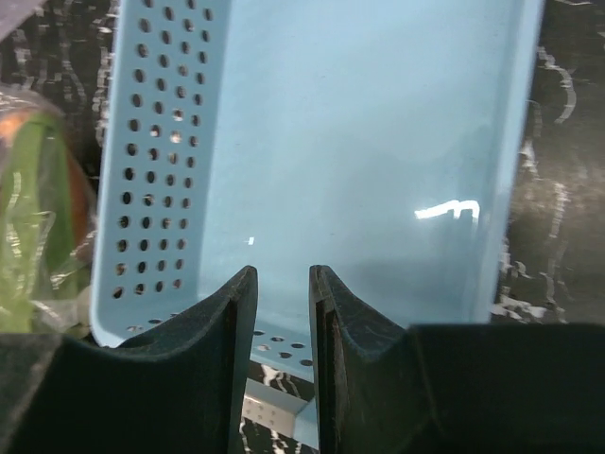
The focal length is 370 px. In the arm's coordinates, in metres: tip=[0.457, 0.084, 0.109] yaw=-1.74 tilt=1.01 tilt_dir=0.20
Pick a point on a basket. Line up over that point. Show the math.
Basket: at (288, 136)
Spot straight below the gripper: (360, 262)
Offset right in the image ≈ -0.050 m
Offset up in the image ≈ 0.084 m
Image right, in the arm's axes = (cos(yaw), sin(yaw)) = (cos(-1.74), sin(-1.74)) = (-0.168, -0.986)
Image up, in the arm's axes = (-sin(yaw), cos(yaw)) = (0.986, -0.168)
Move = offset right · image right + offset up · image up = -0.050 · (-0.168, -0.986) + 0.084 · (0.986, -0.168) = (0.091, 0.035) m
New position = tip + move = (0.457, 0.084) + (0.091, 0.035) = (0.548, 0.119) m
Distance to move = √(0.091² + 0.035²) = 0.097 m
Lined up before moving (within 0.02 m)? 0.097 ≥ 0.02, so no
